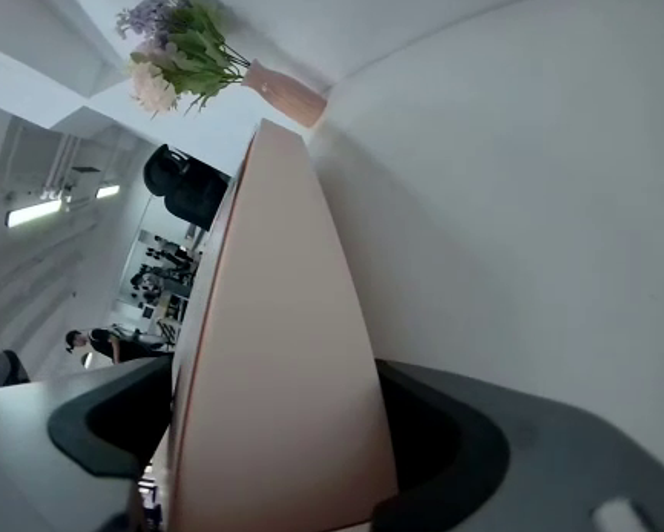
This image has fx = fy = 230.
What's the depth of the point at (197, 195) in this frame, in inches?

About 38.0 in.

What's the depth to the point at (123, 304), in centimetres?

About 333.2 cm.

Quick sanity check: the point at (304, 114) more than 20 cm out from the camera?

Yes.

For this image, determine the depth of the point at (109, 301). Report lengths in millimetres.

About 3185 mm.

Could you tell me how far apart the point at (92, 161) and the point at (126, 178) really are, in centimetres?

About 84.8 cm.

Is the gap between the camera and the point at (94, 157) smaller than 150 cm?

No.

